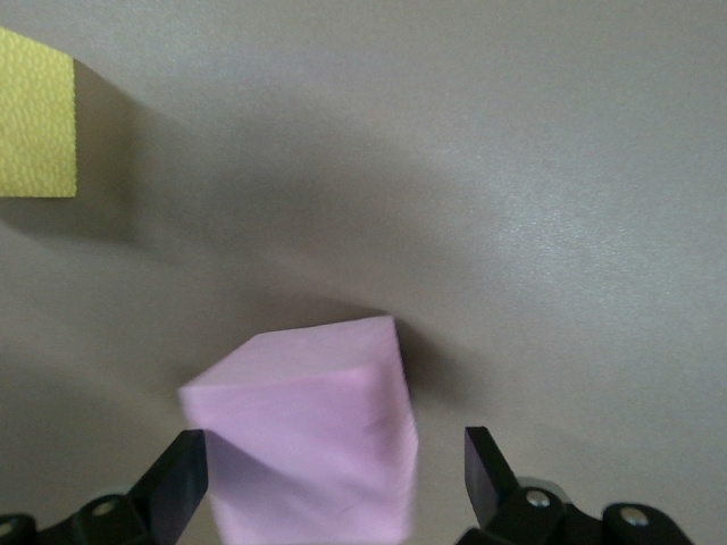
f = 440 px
Question: After mirroring the image left-to-right, would the yellow block near column 36, row 73 sit to the left or right of the purple block near column 303, row 411?
Answer: right

Question: Copying the photo's arrangement of the yellow block near column 36, row 73 and the purple block near column 303, row 411 onto a shelf, which side would the yellow block near column 36, row 73 occupy, left or right?
Answer: left

